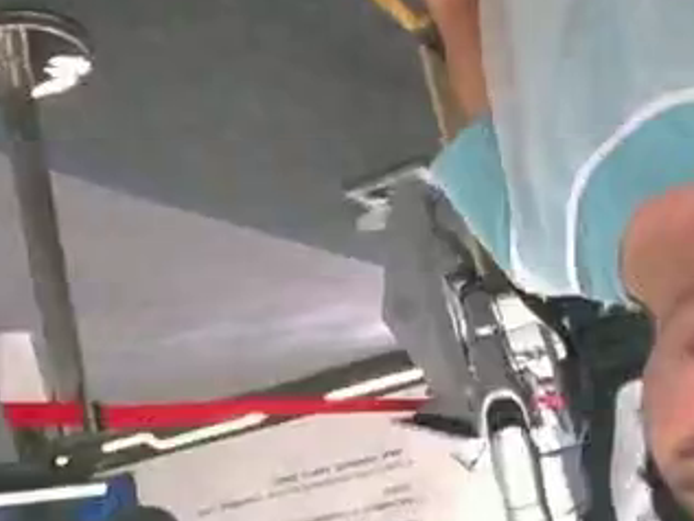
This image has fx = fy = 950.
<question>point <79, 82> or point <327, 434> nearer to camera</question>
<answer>point <79, 82></answer>
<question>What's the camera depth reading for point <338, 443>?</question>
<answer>7.6 m</answer>
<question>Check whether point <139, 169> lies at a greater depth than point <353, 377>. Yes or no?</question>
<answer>no</answer>
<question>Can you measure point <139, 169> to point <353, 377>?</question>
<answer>4.7 m</answer>
